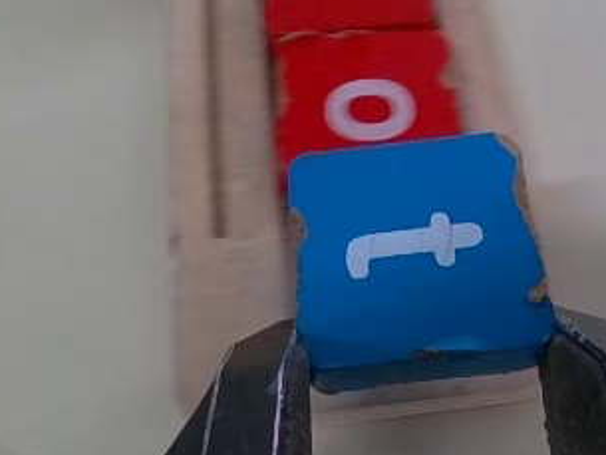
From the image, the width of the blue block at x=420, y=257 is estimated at 29 mm.
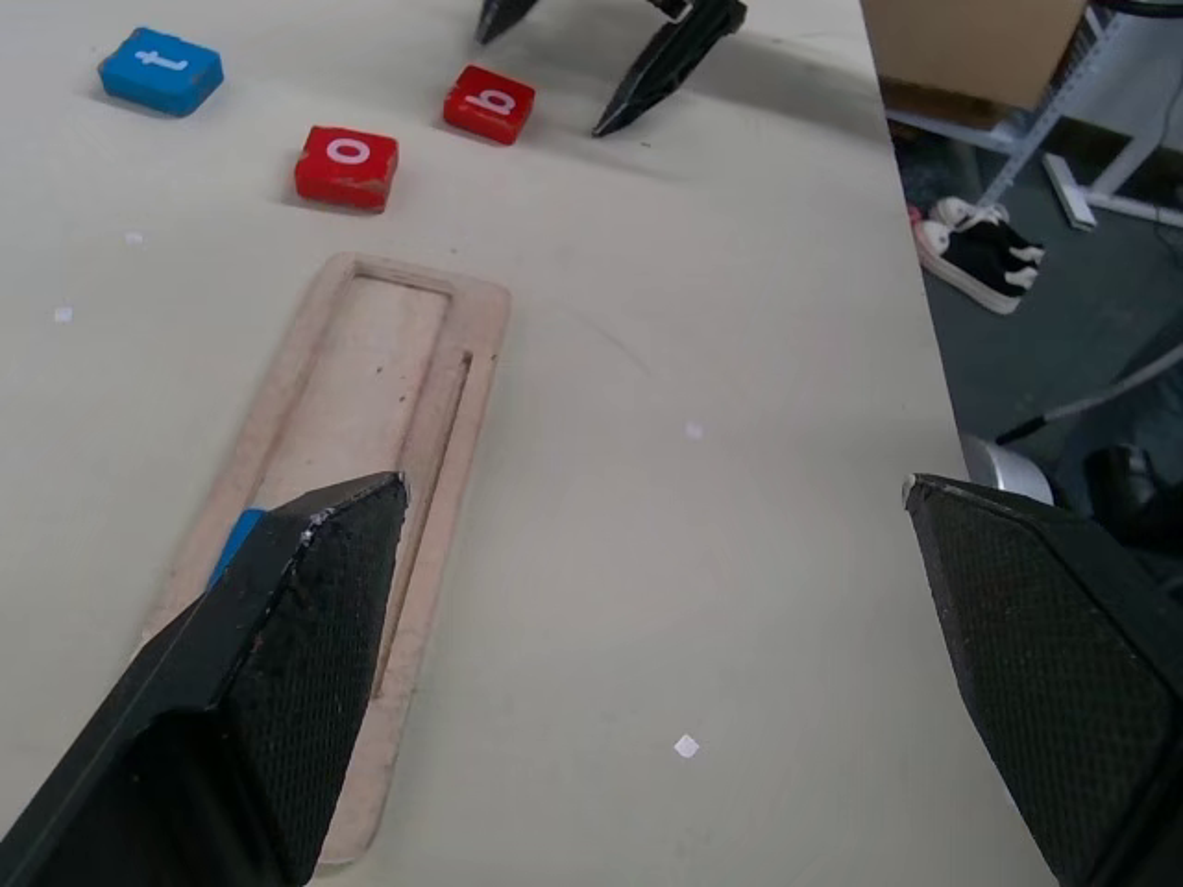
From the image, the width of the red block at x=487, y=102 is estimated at 31 mm.
